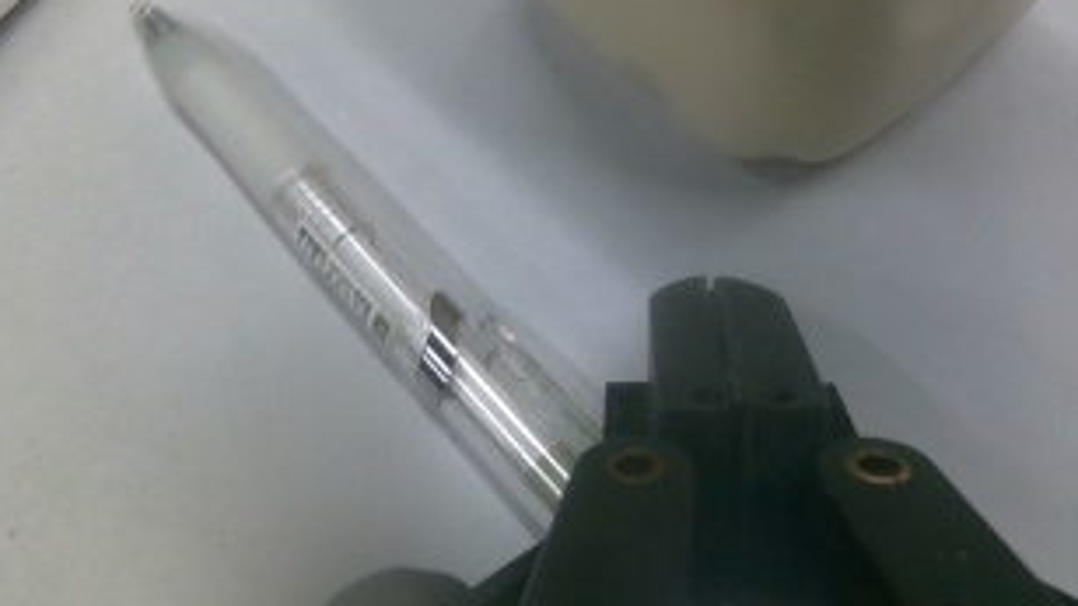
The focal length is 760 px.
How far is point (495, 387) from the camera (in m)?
0.097
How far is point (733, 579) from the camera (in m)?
0.075
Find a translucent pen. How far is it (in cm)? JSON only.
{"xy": [456, 355], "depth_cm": 10.7}
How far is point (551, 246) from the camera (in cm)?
12.3
